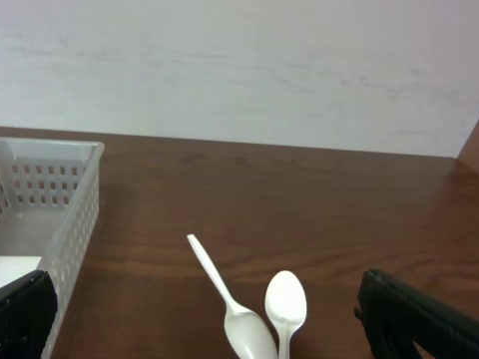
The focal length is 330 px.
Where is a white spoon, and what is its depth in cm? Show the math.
Pixel: (286, 308)
Opposite edges: (267, 315), (305, 315)
Size in pixels = 305 − 267 = 38 px
Real size ≈ 3.3 cm
Depth = focal length × real size ÷ size in pixels = 330 × 3.3 ÷ 38 = 28.7 cm
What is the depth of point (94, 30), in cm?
52.0
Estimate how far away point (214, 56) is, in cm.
54.6
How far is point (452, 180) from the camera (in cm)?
56.7
